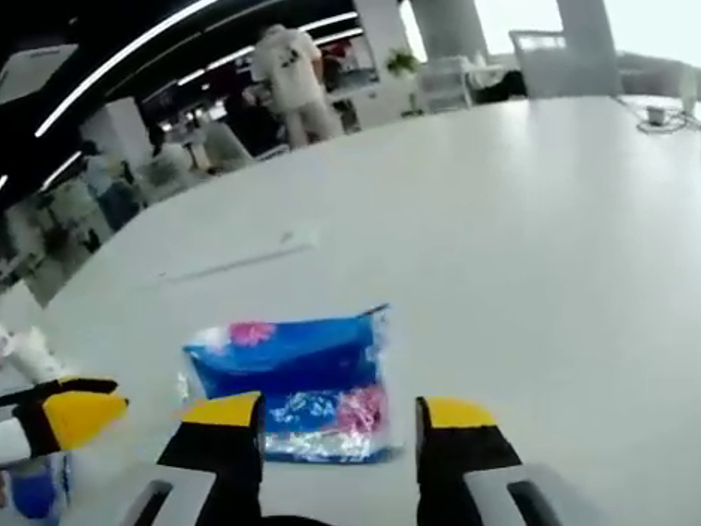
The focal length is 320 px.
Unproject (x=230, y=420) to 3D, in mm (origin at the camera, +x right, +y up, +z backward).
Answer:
(-35, -47, -80)

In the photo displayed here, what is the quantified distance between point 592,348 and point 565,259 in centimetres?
9.1

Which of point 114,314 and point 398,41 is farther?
point 398,41

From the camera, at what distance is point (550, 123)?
51.8cm

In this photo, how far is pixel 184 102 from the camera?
2.791m

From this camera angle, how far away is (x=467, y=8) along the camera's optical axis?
9.707ft

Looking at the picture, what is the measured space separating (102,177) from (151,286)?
3479mm

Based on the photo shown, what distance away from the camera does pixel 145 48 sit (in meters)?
3.229

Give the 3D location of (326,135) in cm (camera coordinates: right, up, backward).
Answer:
(-19.1, 106.8, -249.2)

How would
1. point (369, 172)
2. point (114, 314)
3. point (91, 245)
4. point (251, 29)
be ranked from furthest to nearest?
point (251, 29), point (91, 245), point (369, 172), point (114, 314)

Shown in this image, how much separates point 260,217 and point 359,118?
2.619 m

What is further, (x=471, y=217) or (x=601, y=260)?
(x=471, y=217)

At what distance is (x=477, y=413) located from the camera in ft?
0.289

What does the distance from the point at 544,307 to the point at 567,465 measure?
4.39 inches

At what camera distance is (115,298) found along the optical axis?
40.1 centimetres

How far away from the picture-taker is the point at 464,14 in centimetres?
309.0

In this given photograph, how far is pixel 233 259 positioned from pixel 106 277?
1.223 ft

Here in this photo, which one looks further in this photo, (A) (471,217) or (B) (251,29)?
(B) (251,29)

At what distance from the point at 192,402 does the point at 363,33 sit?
18.422 feet

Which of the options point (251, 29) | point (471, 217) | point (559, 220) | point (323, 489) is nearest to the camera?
point (323, 489)

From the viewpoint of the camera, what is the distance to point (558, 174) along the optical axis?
332 millimetres

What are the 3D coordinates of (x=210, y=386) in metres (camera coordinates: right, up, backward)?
(-0.091, -0.081, -0.182)

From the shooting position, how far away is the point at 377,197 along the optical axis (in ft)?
1.337
